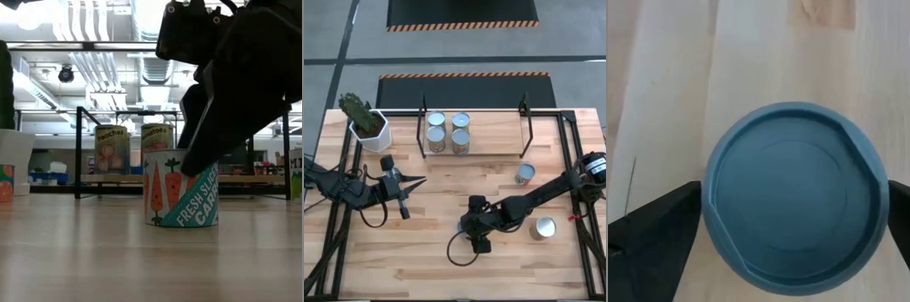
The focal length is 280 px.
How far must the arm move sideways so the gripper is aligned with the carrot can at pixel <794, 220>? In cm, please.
Left by 0.3 centimetres

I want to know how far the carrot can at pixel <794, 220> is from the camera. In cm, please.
9.3 centimetres

